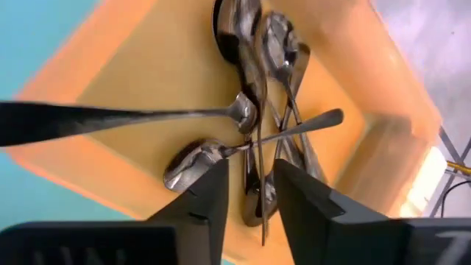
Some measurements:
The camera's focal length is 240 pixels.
The spoon at (33, 121) sits on which side of the fingers, left or right? Reply in plain English.

The spoon at (33, 121)? left.

Which way in the onboard image, up or down, gets the tool pointing at the spoon at (33, 121)? Reply in plain English.

Up from the camera's view.

